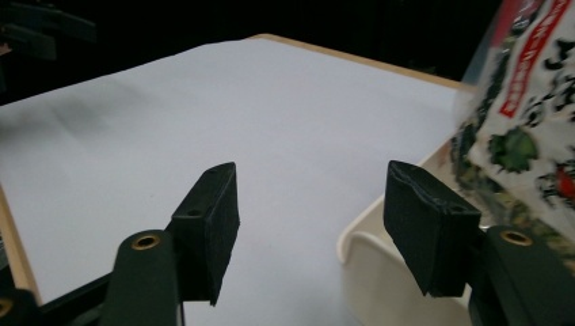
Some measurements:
As far as I can tell, the spot at 27,250 is 24.0 cm from the camera.
distance from the spot at 34,279 to the spot at 227,159 is roughly 18.4 cm
When the spot at 227,159 and the spot at 34,279 are compared by camera distance, the farther is the spot at 227,159.
Of the spot at 373,196 and the spot at 446,194, the one farther from the camera is the spot at 373,196.
Looking through the camera, the spot at 238,241 is about 23.6 cm away.
The estimated depth of the spot at 54,253 from the camera is 23.6 cm.
